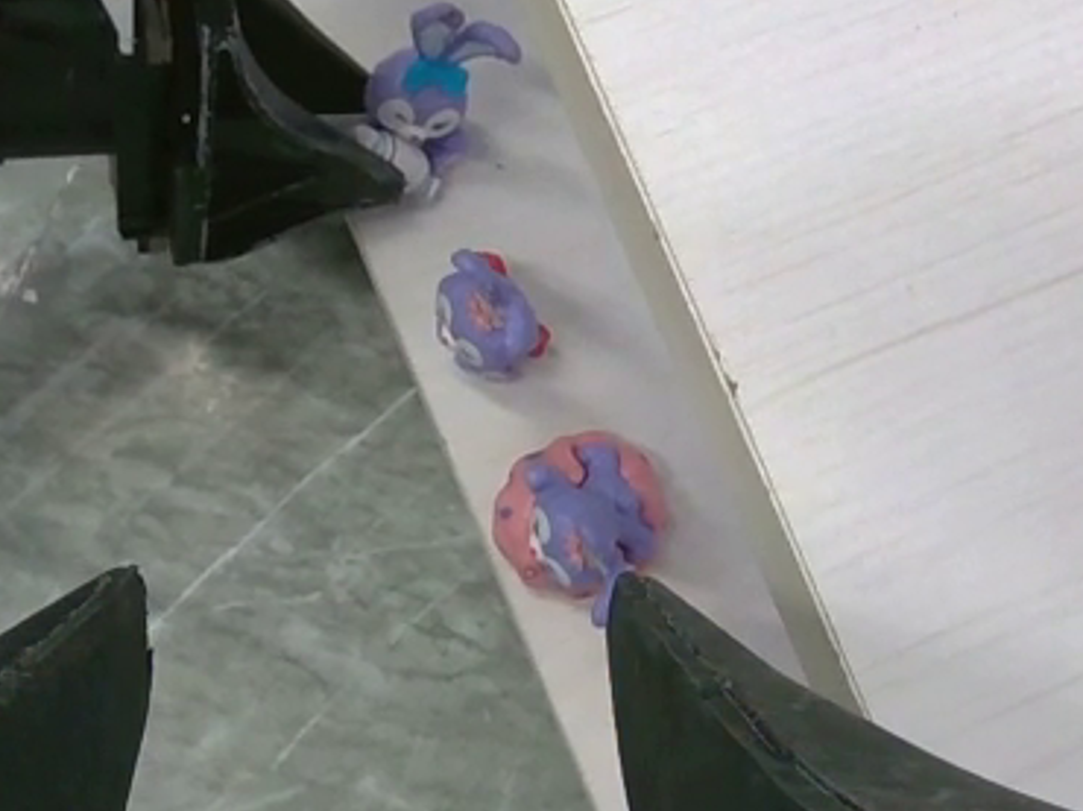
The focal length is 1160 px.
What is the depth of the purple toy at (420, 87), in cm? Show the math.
Physical span ≈ 3.4 cm
Edge pixels: (380, 64), (464, 112)
Apparent span = √((464 - 380)² + (112 - 64)²) = 97 px
Distance = focal length × physical span / apparent span = 1160 × 3.4 / 97 = 40.7 cm
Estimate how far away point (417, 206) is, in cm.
44.2
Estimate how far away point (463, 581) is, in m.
0.493
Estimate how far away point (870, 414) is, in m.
0.152
